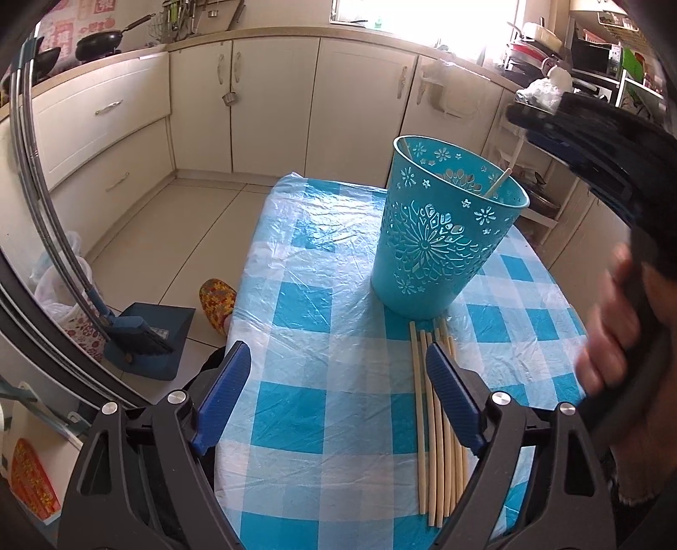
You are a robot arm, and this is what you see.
(1) Taking 10 cm as the threshold, is the bucket at column 444, row 236 beyond it from the camera? Write 1 for yes and 0 for no.
Solution: 1
(2) How far apart are the checked tablecloth at column 305, row 338 and the surface at column 412, row 216 in real space, point to point, in centimetres? Leave out the unit.
Solution: 14
(3) Figure out whether the surface at column 472, row 331 or the chopsticks at column 436, row 415 is nearer the camera.
Solution: chopsticks at column 436, row 415
(4) How far do you reckon the bucket at column 444, row 236 is from the chopsticks at column 436, row 415, in centimetres? Leave out the unit.
Solution: 15
(5) distance camera the surface at column 163, row 142
I need it in centimetres. Leave out the unit.
Solution: 95
(6) Is the checked tablecloth at column 305, row 338 or the surface at column 313, row 440 the nearer one?
Solution: surface at column 313, row 440
(7) quick q: the surface at column 140, row 129 farther from cam than the surface at column 373, row 342? Write 1 for yes and 0 for no.
Solution: 1
(8) How far is the surface at column 412, row 216 from me, looking through this camera, in centimetres? Leave out the unit.
Solution: 19
